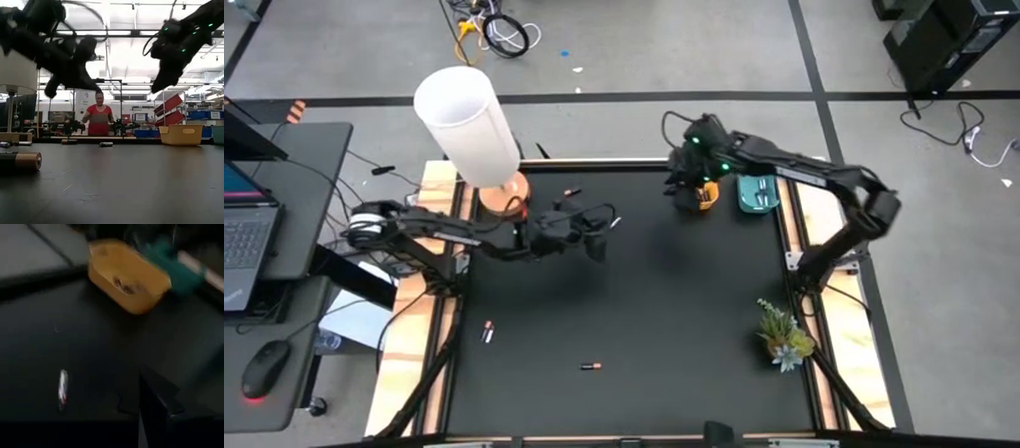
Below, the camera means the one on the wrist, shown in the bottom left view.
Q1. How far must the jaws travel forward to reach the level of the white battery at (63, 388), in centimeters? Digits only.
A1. 10.4

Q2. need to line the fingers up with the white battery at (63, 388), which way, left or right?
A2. left

